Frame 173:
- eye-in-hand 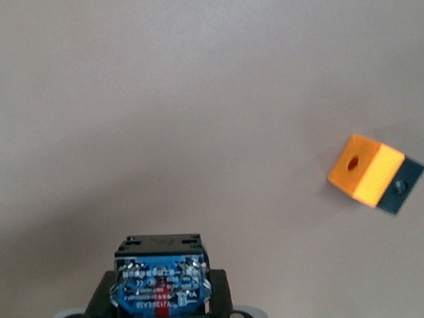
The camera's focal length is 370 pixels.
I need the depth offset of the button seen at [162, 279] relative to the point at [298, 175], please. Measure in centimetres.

-38.4cm

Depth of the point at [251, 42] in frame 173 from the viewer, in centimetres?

46.6cm

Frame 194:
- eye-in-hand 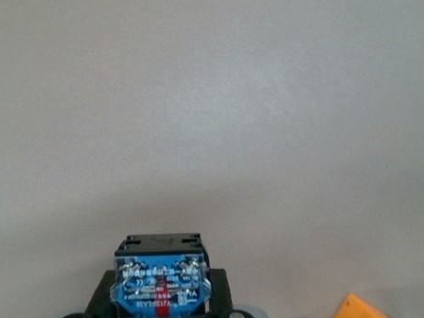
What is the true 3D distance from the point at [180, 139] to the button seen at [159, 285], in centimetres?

19.0cm

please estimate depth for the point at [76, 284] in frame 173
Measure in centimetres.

52.2cm

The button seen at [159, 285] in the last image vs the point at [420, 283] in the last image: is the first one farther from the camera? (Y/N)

N

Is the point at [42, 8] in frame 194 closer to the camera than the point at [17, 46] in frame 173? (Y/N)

Y

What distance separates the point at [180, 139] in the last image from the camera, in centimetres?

31.4cm

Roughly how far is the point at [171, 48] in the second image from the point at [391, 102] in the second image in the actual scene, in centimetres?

19.5cm

